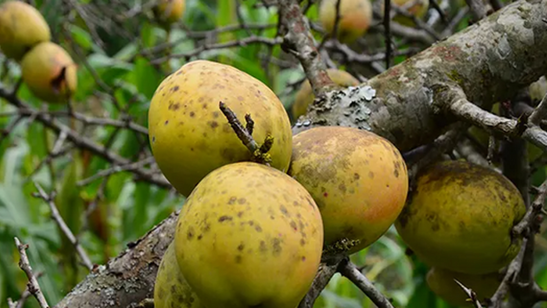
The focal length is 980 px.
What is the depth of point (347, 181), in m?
0.447
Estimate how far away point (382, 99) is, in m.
0.522
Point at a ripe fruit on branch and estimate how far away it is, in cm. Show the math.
Pixel: (207, 127)
Opposite edges: (148, 132), (285, 109)
Span in pixels = √((285 − 148)² + (132 − 109)²) = 139 px
Real span ≈ 6.3 cm
Distance = focal length × real span ÷ span in pixels = 980 × 6.3 ÷ 139 = 44.4 cm
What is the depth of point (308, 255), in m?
0.399
